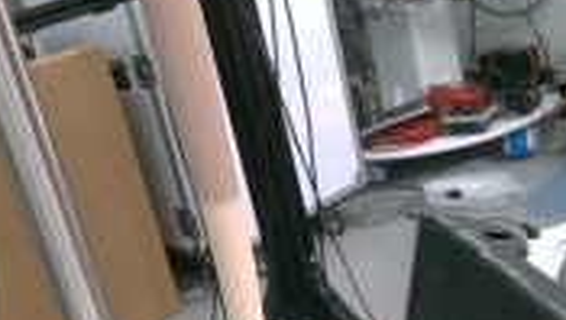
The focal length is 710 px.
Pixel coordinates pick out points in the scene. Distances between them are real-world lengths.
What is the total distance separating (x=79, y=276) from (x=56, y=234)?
0.014 metres

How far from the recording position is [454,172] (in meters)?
2.934

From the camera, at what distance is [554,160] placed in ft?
9.362

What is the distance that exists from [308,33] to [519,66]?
1.196 metres

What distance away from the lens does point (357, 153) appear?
272.9cm

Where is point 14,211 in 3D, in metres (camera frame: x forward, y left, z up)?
(1.887, 0.756, -0.141)

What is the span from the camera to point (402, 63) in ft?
10.514

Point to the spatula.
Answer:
(218, 208)

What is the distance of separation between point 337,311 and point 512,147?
1627mm

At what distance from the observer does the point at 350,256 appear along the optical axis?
94.90 inches

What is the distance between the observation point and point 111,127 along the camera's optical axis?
205.9cm

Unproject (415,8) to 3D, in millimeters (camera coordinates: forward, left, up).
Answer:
(3003, -489, 584)

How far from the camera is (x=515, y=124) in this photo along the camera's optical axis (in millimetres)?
2968

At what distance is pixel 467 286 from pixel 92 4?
49.79 inches

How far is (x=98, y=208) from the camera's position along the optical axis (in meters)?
2.039

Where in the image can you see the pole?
[37, 208]
